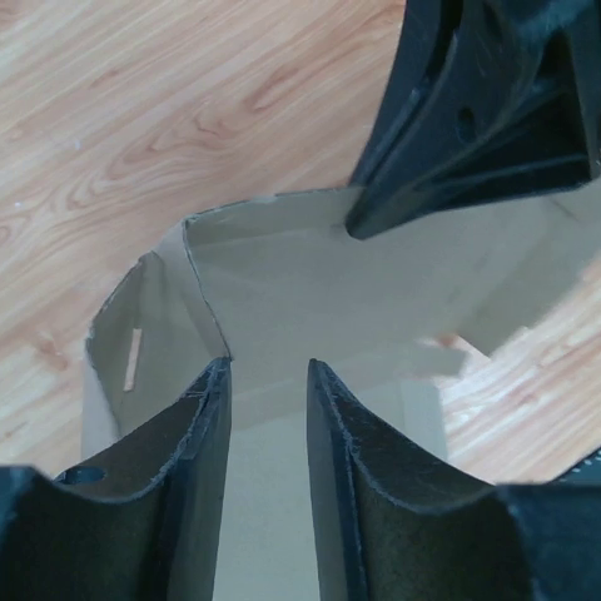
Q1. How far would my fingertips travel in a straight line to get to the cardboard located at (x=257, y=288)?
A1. approximately 6.5 centimetres

